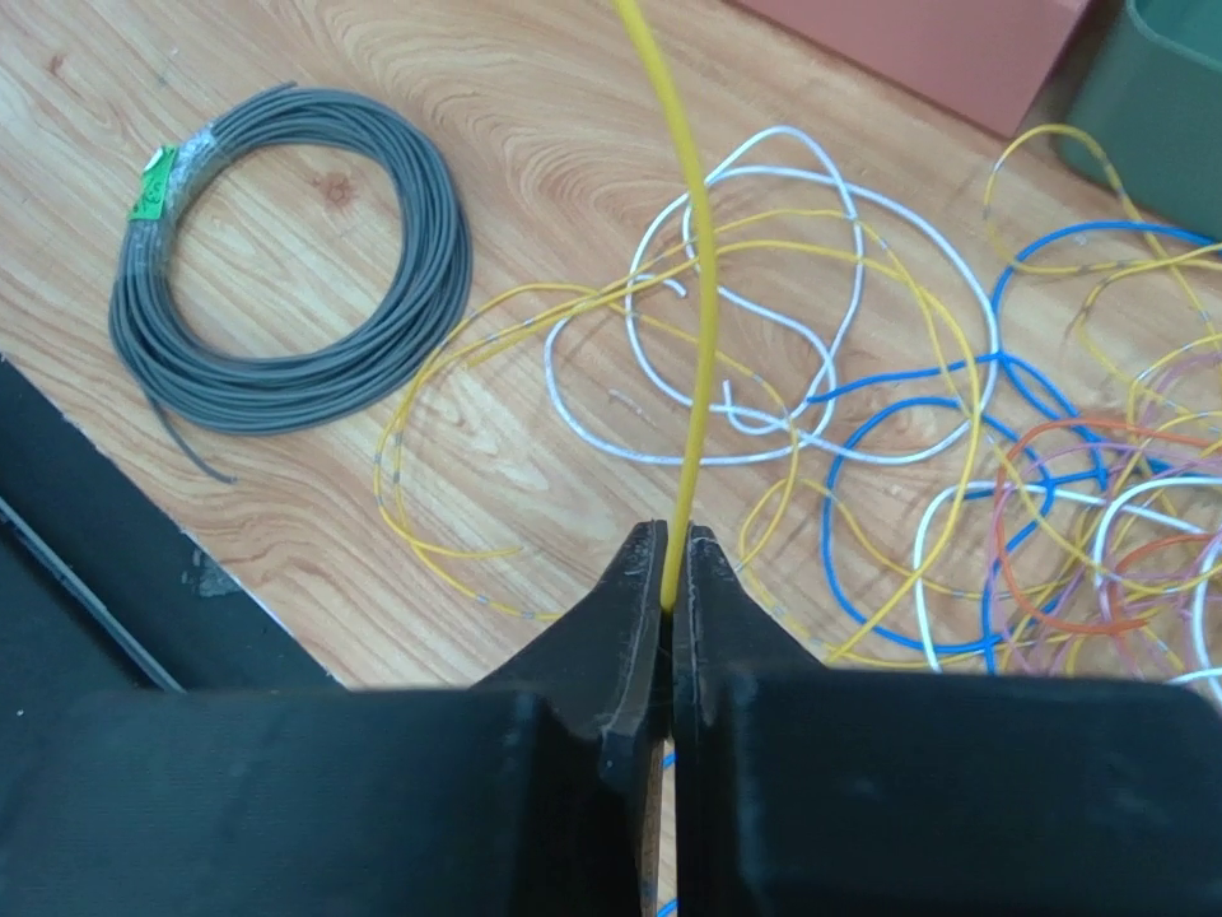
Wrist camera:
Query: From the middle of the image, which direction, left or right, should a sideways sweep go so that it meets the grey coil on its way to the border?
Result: Left.
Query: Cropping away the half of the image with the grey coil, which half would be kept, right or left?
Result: Right.
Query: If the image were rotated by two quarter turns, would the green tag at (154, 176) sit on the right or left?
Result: Right.
